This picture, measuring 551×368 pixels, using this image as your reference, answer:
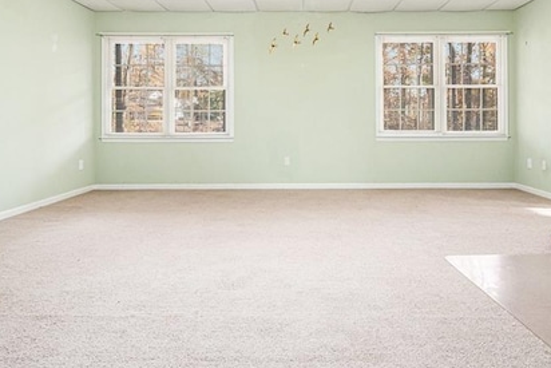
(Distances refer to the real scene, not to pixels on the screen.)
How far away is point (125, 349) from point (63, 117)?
4.68m

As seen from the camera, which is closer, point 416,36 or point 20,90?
point 20,90

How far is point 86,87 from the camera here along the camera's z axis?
624cm

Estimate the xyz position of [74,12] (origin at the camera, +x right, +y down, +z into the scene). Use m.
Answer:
(-2.69, -2.31, 5.84)

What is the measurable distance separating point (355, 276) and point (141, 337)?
4.13 ft

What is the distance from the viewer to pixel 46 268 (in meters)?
2.91

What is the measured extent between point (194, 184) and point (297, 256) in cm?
376

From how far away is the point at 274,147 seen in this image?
21.1 ft

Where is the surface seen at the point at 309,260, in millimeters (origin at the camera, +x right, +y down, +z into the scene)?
(233, 501, 2979)

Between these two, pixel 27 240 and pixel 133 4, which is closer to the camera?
pixel 27 240

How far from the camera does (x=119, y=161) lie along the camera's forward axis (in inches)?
259

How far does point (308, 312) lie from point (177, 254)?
1.33m

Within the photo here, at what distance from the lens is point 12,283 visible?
264 cm

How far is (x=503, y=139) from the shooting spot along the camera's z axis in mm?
6254

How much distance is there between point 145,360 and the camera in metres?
1.72

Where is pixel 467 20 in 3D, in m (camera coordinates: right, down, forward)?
(2.81, -2.39, 6.09)

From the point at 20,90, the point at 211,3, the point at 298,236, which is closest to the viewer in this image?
the point at 298,236

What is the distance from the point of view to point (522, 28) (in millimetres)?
5848

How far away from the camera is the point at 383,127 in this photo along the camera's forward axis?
6359 millimetres

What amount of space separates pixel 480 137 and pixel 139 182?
5.07 meters

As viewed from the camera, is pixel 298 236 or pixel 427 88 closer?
pixel 298 236

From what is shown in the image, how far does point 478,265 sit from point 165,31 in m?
5.38

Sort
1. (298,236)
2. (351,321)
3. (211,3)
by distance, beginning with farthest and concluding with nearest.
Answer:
1. (211,3)
2. (298,236)
3. (351,321)
